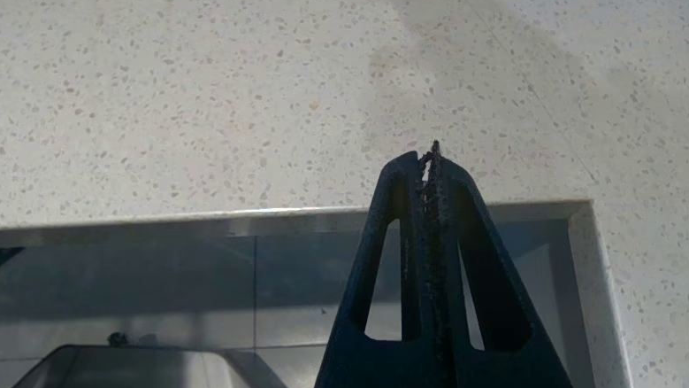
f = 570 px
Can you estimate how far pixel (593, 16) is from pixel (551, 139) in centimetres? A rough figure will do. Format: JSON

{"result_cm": 9}

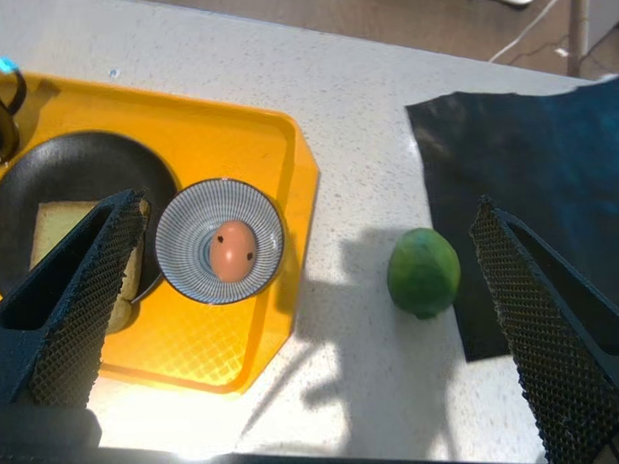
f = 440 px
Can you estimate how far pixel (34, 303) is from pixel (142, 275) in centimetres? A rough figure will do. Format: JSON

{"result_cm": 35}

